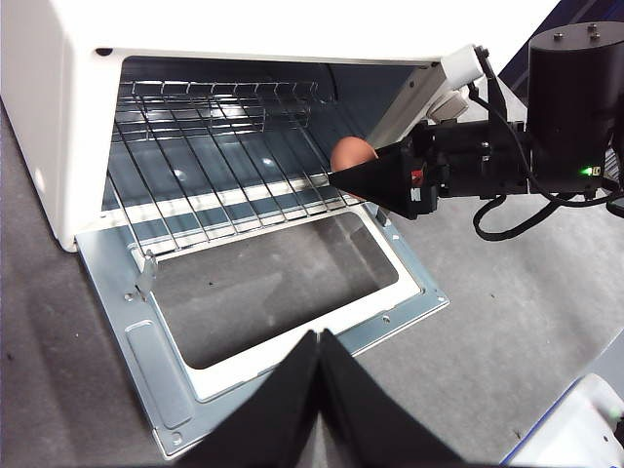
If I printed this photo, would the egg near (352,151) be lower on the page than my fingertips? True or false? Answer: False.
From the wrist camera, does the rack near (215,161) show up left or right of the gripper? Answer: Going by the photo, left.
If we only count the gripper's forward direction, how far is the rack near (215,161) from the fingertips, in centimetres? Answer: 32.6 cm forward.
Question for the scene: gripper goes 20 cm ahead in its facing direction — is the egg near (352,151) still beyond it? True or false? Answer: true
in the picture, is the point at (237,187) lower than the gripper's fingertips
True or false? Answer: False.
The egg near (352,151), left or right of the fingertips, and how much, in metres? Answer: My estimate is 0.028 m to the right.
